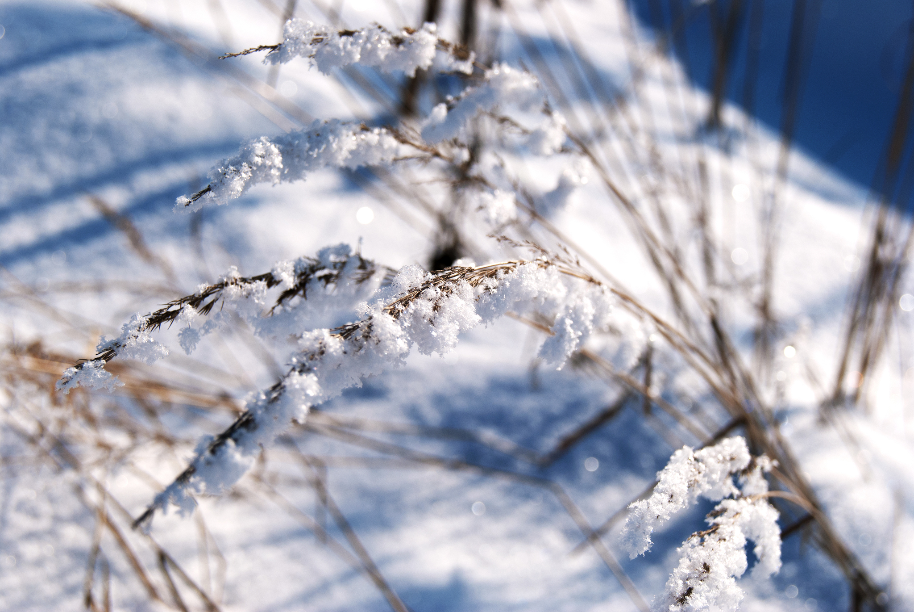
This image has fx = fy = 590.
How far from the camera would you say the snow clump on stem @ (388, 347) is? About 18.1 cm from the camera.
